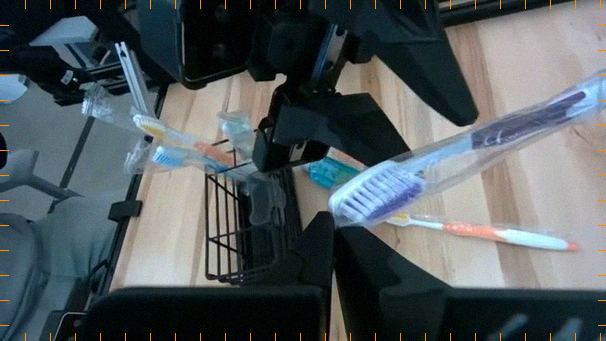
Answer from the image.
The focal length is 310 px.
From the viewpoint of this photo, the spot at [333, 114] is 157 millimeters away.
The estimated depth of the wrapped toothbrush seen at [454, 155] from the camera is 113 millimeters.
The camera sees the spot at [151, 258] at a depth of 432 millimeters.
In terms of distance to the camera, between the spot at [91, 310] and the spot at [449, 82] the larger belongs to the spot at [449, 82].
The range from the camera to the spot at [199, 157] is 296 millimeters.
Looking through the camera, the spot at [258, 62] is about 162 millimeters away.
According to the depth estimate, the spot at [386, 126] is 160 millimeters from the camera.
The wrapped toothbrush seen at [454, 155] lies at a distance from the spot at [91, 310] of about 114 millimeters.
